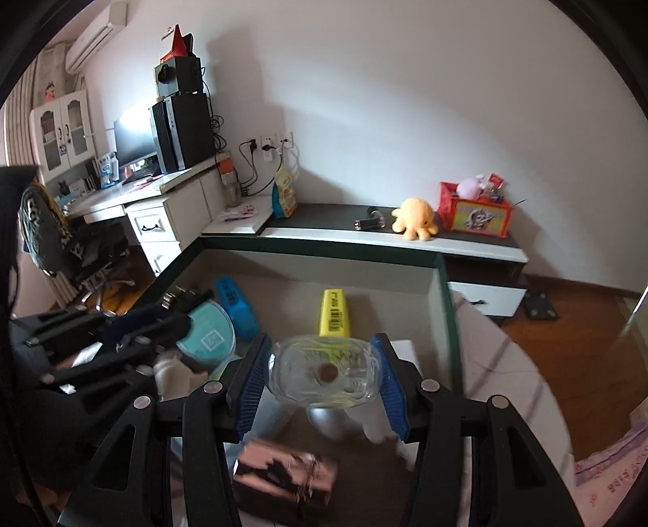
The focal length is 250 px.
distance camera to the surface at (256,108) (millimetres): 1007
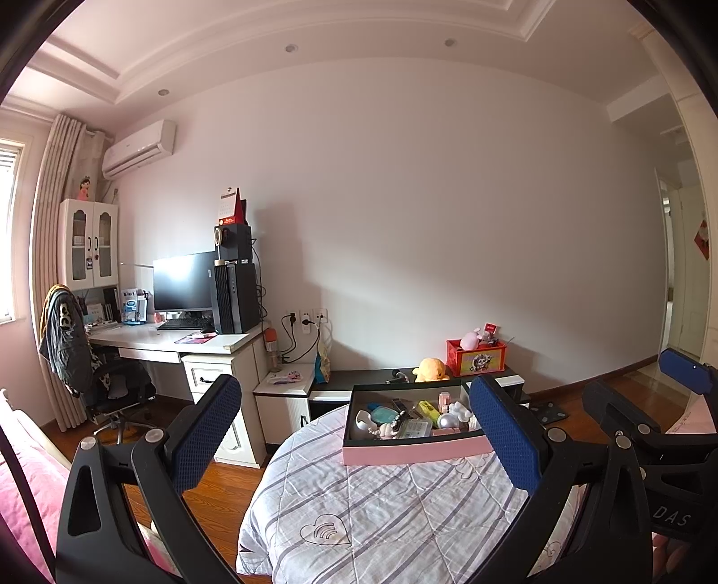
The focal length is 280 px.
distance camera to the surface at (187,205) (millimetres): 1644
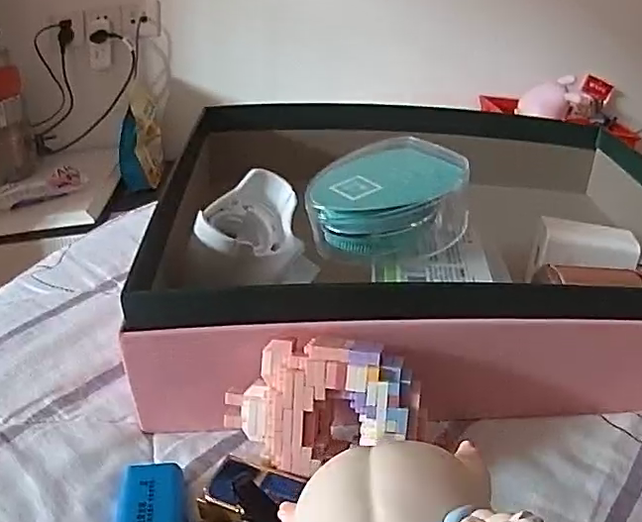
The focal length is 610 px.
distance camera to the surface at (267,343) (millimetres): 198
